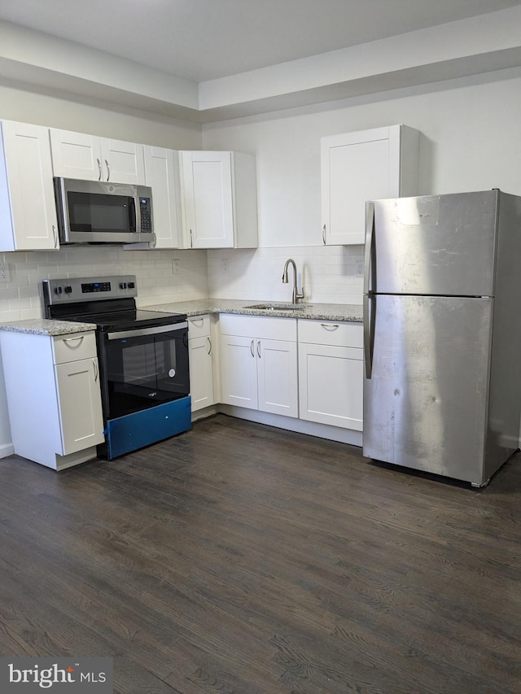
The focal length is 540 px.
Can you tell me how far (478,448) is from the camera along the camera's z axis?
3004mm

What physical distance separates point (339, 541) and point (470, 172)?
2.55m

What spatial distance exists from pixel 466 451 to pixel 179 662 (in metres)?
1.92

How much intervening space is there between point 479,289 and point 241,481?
1.74 meters

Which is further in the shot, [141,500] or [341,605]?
[141,500]

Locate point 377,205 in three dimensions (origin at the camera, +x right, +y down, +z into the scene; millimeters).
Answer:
(674, -817, 3137)

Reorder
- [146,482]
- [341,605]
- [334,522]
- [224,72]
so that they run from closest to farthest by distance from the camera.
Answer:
[341,605], [334,522], [146,482], [224,72]

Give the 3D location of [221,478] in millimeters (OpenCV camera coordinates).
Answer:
(-235, 803, 3312)

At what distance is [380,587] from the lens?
2238 millimetres

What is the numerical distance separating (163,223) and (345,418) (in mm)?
2055

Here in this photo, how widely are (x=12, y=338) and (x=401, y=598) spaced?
2.76 metres

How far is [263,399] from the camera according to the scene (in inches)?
165

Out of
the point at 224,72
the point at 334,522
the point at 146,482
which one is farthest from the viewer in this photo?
the point at 224,72

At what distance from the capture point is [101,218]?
3.73 meters

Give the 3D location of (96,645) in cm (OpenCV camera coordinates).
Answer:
(-59, 107, 194)

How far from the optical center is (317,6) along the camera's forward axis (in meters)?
3.00

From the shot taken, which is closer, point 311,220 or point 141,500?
point 141,500

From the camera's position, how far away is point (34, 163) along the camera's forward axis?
3.38 metres

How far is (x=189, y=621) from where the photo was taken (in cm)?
206

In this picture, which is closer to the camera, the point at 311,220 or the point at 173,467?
the point at 173,467

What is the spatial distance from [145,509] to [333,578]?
1.14m

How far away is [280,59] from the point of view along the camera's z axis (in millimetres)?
3844

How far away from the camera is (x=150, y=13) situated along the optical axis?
3035 mm
